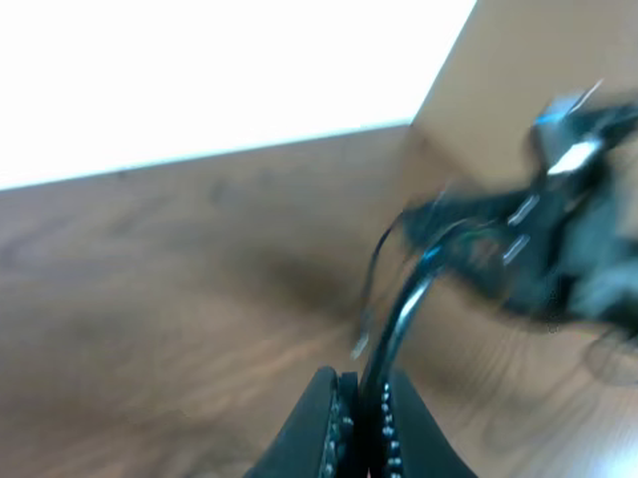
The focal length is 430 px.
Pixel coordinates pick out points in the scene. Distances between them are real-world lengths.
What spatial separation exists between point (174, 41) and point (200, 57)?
0.039m

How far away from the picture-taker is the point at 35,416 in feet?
1.212

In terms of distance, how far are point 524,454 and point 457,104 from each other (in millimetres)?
678

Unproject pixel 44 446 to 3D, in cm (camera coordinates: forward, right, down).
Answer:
(35.6, -21.2, 16.2)

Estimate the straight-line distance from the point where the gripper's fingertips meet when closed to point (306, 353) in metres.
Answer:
0.399

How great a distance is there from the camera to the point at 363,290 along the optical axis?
0.576 metres

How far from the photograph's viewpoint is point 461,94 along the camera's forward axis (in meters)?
0.875

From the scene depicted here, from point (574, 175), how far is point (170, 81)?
48.2cm

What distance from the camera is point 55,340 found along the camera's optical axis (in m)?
0.414

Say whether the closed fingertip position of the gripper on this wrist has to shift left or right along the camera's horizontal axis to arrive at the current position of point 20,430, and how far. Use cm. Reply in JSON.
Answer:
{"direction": "left", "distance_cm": 24.1}

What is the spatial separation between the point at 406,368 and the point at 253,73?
0.445 m

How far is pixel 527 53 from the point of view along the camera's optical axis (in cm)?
75.9

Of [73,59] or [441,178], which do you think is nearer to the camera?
[73,59]

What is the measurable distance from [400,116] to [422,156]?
109 mm

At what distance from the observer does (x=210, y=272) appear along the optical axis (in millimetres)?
520

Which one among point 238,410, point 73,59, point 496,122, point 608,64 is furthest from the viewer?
point 496,122

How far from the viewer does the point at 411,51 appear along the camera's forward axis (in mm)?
794

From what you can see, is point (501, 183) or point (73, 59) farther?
point (501, 183)

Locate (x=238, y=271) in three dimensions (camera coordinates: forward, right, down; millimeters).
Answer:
(534, -95, 39)

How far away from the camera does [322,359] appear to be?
0.485m

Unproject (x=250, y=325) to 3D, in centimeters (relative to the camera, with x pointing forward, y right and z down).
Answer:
(48.7, -7.4, 9.6)

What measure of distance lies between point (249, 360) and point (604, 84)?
2.342 ft

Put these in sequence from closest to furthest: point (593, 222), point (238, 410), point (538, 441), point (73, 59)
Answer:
point (593, 222) < point (238, 410) < point (73, 59) < point (538, 441)

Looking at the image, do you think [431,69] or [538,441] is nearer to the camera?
[538,441]

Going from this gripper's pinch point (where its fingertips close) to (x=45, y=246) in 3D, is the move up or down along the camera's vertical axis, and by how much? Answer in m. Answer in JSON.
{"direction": "up", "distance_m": 0.026}

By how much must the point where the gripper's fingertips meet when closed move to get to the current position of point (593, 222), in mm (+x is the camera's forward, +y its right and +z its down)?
(95, 120, -42)

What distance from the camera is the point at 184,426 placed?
395 mm
